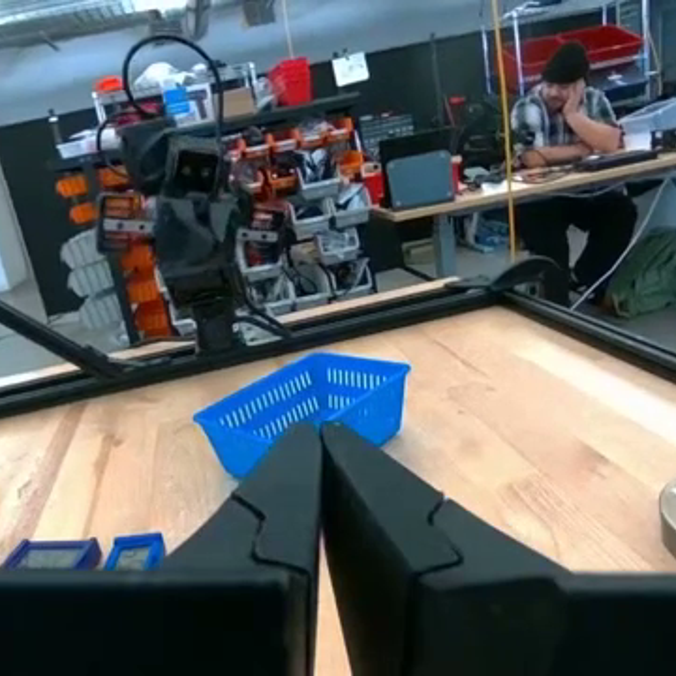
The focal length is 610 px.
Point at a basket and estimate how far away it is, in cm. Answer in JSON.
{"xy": [335, 387], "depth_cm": 55.9}
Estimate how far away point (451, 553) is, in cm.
6.1
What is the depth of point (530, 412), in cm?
50.1
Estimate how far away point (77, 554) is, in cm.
41.1
